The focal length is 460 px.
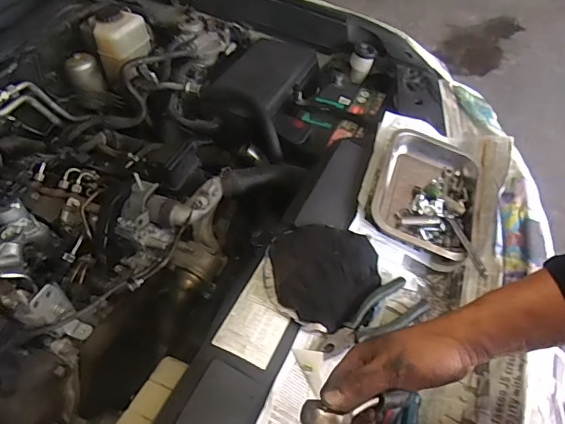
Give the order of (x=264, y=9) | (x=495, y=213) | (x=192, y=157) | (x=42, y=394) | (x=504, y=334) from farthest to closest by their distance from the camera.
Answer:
(x=264, y=9), (x=192, y=157), (x=495, y=213), (x=42, y=394), (x=504, y=334)

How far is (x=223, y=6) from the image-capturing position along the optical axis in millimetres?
1308

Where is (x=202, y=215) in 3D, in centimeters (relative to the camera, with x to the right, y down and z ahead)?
(-14.9, 0.6, 85.7)

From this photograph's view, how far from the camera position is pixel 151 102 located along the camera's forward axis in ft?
4.092

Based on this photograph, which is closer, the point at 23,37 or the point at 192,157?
the point at 192,157

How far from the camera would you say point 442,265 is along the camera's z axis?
0.788 metres

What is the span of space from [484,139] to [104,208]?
0.779 meters

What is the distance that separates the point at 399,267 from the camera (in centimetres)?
76.5

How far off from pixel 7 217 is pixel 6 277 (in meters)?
0.113

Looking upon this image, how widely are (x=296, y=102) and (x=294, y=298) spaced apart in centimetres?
58.9

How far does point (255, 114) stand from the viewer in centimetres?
102.9

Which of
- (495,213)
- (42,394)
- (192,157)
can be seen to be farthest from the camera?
(192,157)

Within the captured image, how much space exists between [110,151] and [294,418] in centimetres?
78.2

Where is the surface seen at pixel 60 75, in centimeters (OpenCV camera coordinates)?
(-57.0, -35.2, 118.8)

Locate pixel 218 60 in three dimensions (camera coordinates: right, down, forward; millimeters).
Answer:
(-172, -408, 1246)

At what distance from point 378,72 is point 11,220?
3.047ft

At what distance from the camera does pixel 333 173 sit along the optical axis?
2.975 ft

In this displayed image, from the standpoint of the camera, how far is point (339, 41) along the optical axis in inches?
47.65

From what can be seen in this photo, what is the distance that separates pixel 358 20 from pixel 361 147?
0.448 m

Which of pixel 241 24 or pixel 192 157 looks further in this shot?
pixel 241 24

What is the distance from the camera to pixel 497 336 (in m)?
0.397

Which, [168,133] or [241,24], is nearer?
[168,133]

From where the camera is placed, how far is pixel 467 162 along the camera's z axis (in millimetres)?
907
